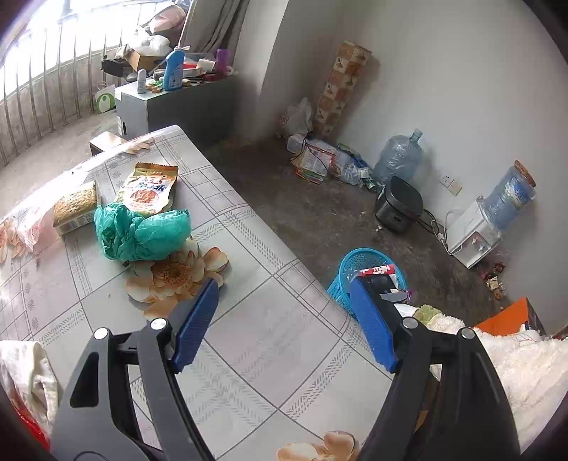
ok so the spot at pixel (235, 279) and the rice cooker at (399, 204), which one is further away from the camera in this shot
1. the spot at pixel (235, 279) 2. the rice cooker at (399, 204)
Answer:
2
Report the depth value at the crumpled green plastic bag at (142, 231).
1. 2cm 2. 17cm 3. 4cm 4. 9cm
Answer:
2
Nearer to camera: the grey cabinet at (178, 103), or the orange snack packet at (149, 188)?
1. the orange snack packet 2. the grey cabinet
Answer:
1
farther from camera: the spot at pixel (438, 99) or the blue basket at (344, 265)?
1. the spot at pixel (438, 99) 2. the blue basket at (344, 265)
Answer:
1
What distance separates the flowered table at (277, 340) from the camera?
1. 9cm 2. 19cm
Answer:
2
